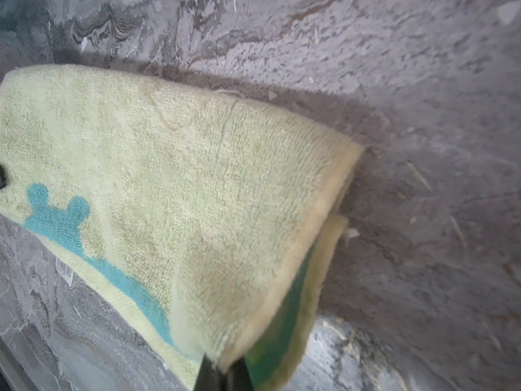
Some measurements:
To line the gripper up with the cloth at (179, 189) in its own frame, it must move 0.032 m up.
To line the gripper up with the cloth, it needs to move 0.020 m left.
The forward distance from the fingertips along the gripper's axis to the cloth is 0.064 m.
